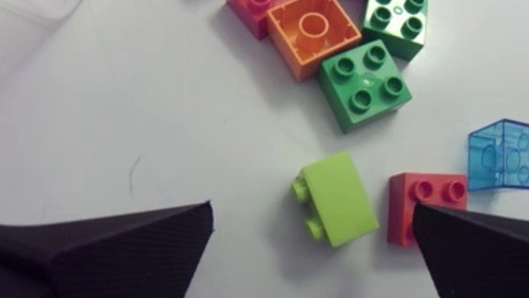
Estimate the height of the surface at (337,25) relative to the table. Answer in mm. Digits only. 19
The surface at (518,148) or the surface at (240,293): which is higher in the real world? surface at (518,148)
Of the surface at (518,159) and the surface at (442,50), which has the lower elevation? surface at (442,50)
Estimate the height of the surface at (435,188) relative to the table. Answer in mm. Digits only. 20
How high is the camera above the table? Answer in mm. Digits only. 148
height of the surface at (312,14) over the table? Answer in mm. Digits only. 22
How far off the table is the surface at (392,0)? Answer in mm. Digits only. 19
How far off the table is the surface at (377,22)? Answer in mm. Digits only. 21
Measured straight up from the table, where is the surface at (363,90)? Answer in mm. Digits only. 23
